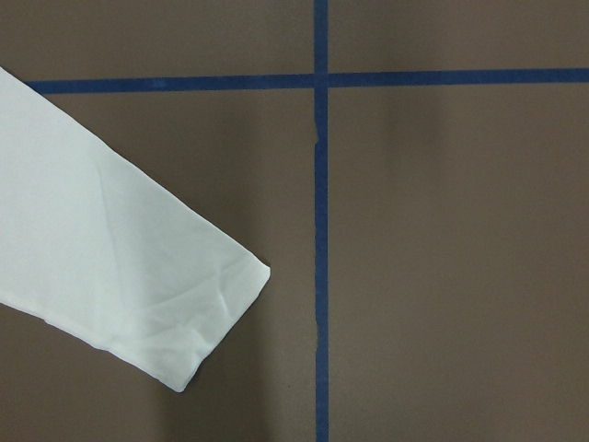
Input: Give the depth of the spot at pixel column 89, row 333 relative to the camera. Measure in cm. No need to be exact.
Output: Approximately 33 cm.
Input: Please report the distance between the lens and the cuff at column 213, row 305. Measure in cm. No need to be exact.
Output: Depth: 33 cm.
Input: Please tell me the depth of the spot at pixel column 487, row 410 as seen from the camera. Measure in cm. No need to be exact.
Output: Maybe 33 cm.
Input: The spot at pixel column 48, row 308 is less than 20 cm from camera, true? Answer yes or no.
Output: No
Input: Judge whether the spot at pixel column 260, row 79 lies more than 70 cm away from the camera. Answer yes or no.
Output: No
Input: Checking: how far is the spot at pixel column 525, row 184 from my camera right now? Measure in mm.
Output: I'd say 312 mm.
